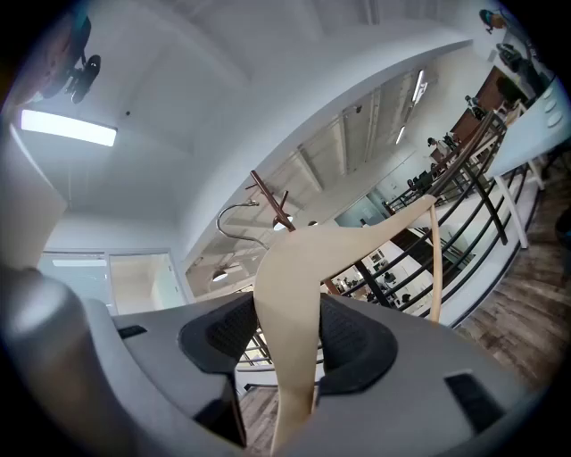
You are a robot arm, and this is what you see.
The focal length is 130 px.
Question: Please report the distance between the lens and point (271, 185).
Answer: Its depth is about 425.1 centimeters.

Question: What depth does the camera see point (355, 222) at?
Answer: Maybe 611.6 centimeters.

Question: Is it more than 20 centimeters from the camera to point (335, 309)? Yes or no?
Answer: no

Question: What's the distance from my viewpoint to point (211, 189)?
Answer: 166.2 centimeters.

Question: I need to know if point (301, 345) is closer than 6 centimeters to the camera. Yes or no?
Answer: no

